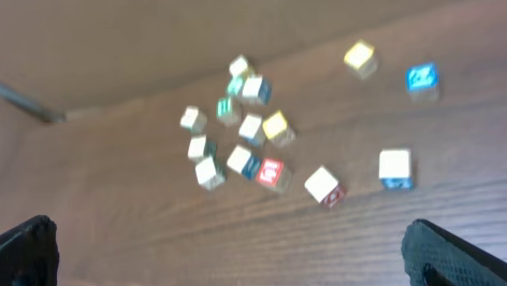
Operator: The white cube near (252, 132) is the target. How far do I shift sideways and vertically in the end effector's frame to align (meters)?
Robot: 0.018 meters right / 0.167 meters down
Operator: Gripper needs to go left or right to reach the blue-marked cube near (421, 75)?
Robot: Right
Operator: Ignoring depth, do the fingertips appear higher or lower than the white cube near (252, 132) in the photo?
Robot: Lower
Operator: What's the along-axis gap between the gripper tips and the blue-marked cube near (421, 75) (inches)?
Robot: ~12.1 inches
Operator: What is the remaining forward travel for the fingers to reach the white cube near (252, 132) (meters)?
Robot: ~0.364 meters
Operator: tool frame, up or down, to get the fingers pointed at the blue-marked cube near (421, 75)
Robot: Down
